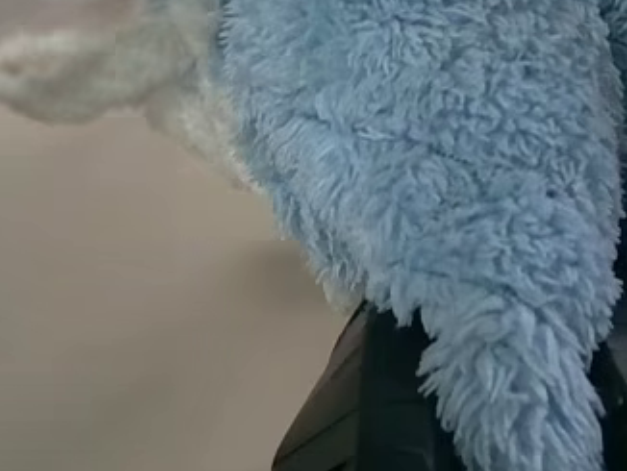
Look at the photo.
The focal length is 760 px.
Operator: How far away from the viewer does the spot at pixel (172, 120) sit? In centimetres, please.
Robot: ~9.6 centimetres
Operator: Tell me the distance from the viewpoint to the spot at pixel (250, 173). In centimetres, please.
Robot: ~8.5 centimetres
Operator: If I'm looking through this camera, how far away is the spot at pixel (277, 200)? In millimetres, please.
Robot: ~81 millimetres
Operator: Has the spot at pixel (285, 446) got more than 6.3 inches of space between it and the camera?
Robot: nope
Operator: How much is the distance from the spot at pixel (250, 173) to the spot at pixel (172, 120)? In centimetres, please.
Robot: ~1.6 centimetres
